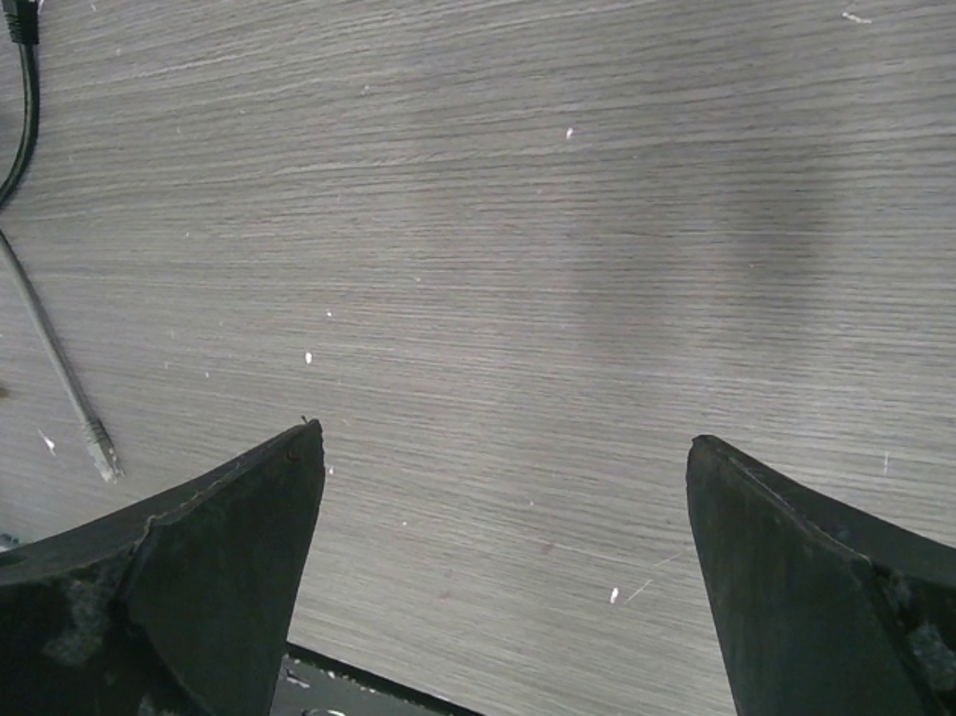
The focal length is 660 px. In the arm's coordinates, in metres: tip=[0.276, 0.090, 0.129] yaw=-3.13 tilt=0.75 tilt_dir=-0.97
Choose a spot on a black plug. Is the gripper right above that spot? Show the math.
Black plug: pixel (22, 37)
Where the gripper would land: (647, 335)
Gap right in the image ≈ -0.354 m
Gap up in the image ≈ 0.133 m
Image right, in the arm's axes = (cos(yaw), sin(yaw)) = (cos(-3.13), sin(-3.13)) = (-1.000, -0.012)
Image up, in the arm's axes = (-sin(yaw), cos(yaw)) = (0.012, -1.000)
Move = gap right × image right + gap up × image up = -0.354 × (-1.000, -0.012) + 0.133 × (0.012, -1.000) = (0.356, -0.129) m
New position = tip + move = (0.276, 0.090) + (0.356, -0.129) = (0.632, -0.039) m
Length of the move = √(0.356² + (-0.129)²) = 0.379 m
Lined up (within 0.02 m)? 0.379 ≥ 0.02, so no
